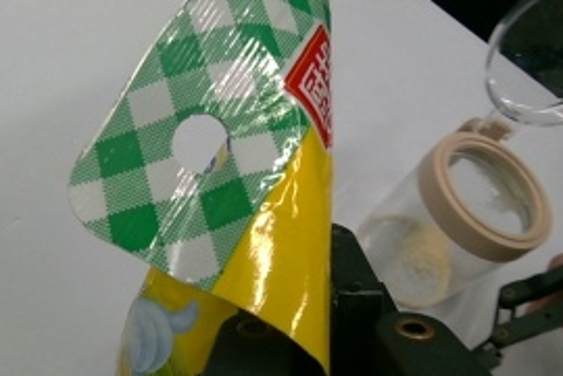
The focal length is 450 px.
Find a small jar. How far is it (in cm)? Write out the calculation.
Pixel: (461, 218)
Edges: (420, 164), (483, 272)
Span in pixels = √((483 − 420)² + (272 − 164)²) = 125 px
True span ≈ 7.1 cm
Distance = focal length × true span ÷ span in pixels = 450 × 7.1 ÷ 125 = 25.6 cm
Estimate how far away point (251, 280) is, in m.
0.075
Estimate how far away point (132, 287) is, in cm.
25.8
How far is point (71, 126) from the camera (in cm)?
29.4
